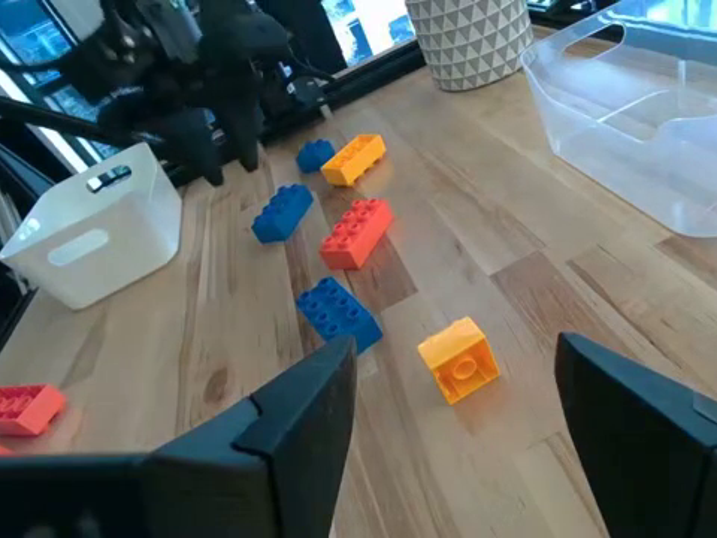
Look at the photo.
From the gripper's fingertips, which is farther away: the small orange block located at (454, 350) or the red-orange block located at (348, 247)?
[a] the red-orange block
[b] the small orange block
a

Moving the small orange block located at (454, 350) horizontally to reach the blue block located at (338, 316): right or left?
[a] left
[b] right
a

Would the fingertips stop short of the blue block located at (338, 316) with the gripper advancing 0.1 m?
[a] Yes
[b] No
a

